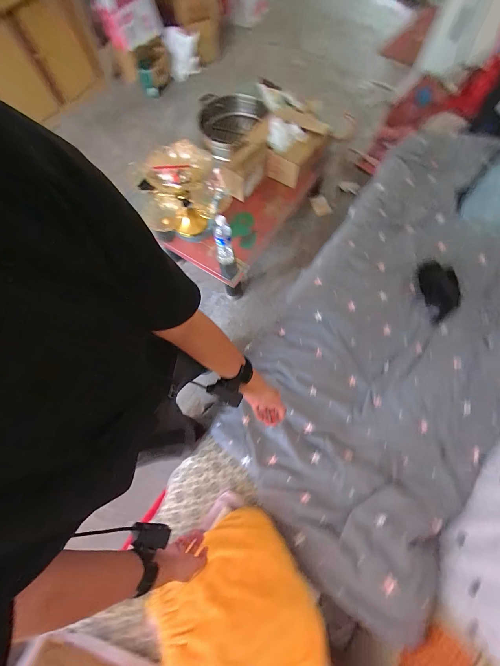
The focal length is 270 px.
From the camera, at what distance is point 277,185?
4.254 ft

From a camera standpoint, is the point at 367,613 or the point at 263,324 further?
the point at 263,324

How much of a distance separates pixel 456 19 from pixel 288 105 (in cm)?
117.0

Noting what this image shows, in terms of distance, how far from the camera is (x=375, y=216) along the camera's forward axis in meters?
1.10

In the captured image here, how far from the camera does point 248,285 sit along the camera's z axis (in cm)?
162.0

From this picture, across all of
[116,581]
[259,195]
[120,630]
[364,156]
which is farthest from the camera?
[364,156]

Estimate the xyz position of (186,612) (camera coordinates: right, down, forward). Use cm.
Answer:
(-15.6, 68.7, 65.8)

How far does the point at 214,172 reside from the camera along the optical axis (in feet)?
4.22

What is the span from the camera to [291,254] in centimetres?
159.4

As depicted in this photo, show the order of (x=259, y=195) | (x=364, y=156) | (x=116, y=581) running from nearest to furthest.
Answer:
(x=116, y=581) < (x=259, y=195) < (x=364, y=156)

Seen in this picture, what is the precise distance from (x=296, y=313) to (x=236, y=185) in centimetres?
64.0

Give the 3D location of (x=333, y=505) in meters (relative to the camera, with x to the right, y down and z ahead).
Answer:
(0.241, 0.499, 0.776)

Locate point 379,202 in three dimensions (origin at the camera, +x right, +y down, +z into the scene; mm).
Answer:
(546, -553, 1133)

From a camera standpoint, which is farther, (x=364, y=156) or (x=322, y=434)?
(x=364, y=156)

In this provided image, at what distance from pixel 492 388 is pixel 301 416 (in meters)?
0.55

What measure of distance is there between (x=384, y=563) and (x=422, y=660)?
18.4 centimetres

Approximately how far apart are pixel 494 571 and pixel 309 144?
57.29 inches

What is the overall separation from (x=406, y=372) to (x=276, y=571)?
2.275 ft

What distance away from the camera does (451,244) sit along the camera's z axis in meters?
1.05

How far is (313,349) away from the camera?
3.141 feet

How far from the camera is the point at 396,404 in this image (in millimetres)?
868

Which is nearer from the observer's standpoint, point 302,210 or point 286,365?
point 286,365

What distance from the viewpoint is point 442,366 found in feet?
2.82
